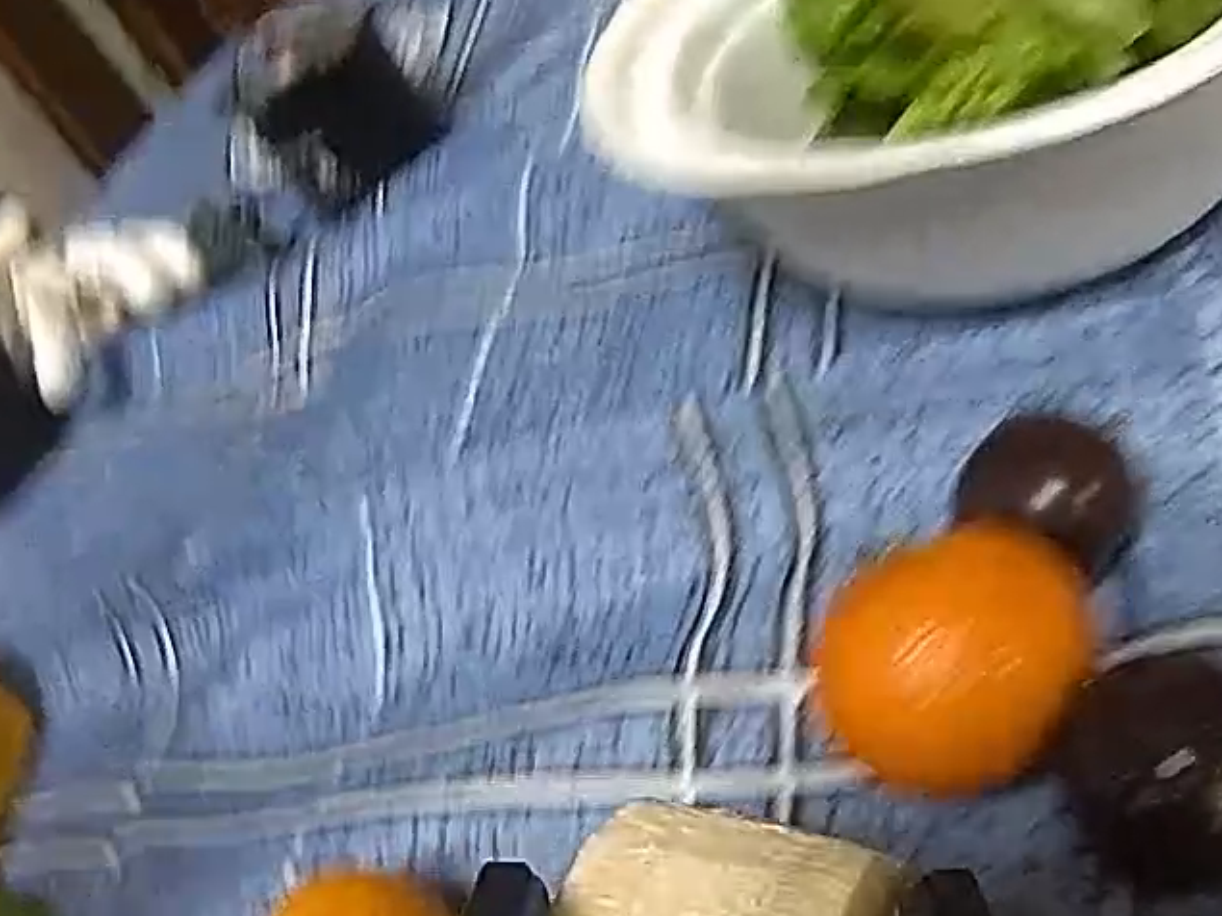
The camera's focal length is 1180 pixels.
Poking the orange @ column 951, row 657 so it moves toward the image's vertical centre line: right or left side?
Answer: Right
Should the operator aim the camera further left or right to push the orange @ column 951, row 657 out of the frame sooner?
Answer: Left
